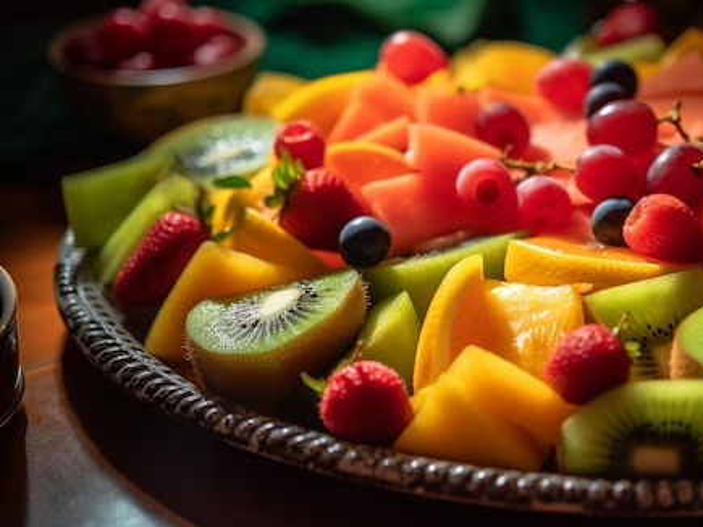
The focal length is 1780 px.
(1) Estimate the distance that separates the raspberry at x=366, y=403 and the orange slice at x=576, y=262. Answer in centimeters.
Solution: approximately 8.4 centimeters
(2) Guess how far point x=196, y=408 is from the lens. Answer in centimeters.
Solution: approximately 49.3 centimeters
(3) Give me the range from the camera to the raspberry at x=366, y=403. Answer in centimeters.
Solution: approximately 47.3 centimeters
